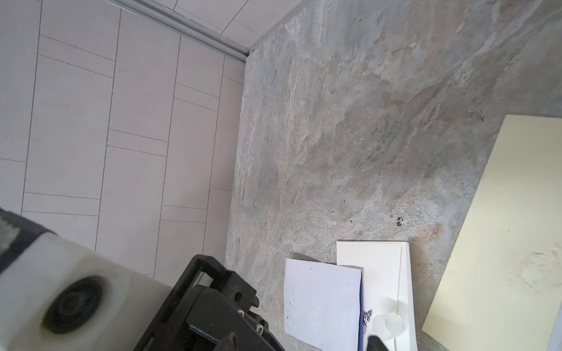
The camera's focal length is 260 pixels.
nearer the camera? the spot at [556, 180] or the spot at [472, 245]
the spot at [556, 180]
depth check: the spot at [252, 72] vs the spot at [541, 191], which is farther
the spot at [252, 72]
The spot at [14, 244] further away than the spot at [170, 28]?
no
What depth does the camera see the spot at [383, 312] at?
30.0 centimeters
